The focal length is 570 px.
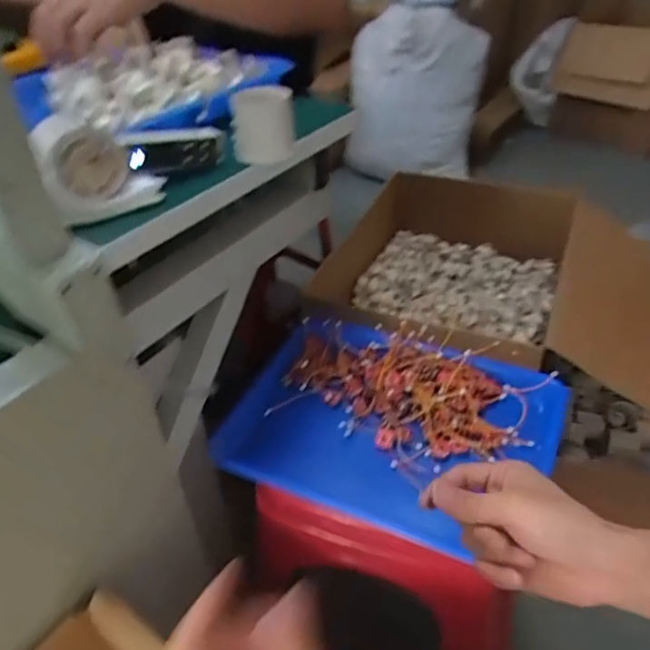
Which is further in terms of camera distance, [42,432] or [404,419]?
[404,419]

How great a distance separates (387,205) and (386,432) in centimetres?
87.2

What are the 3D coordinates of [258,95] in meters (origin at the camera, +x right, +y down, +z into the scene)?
(-0.057, -0.197, 0.489)

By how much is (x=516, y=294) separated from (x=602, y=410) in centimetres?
29.3

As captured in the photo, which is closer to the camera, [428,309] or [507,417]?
[507,417]

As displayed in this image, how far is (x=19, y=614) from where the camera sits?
532mm

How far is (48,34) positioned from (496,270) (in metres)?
0.997

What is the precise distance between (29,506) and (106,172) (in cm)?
33.2

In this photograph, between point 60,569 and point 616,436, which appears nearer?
point 60,569

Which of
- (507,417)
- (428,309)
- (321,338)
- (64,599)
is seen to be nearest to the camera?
(64,599)

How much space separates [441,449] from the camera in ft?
1.974

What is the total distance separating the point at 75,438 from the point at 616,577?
47.7 cm

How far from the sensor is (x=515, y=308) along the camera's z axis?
1165mm

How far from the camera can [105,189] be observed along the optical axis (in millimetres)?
453

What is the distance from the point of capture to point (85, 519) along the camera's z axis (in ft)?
1.849

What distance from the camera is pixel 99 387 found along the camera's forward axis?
1.825 feet

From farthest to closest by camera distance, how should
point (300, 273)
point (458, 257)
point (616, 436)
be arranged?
point (300, 273)
point (458, 257)
point (616, 436)

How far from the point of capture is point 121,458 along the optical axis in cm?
57.1

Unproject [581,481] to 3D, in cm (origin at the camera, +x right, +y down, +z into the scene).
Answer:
(43.2, 26.4, 95.7)

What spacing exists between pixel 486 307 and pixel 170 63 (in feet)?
2.605

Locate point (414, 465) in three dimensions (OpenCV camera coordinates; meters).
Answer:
(0.093, 0.146, 0.589)

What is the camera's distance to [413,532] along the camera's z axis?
0.510 metres

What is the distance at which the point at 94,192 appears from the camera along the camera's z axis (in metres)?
0.446
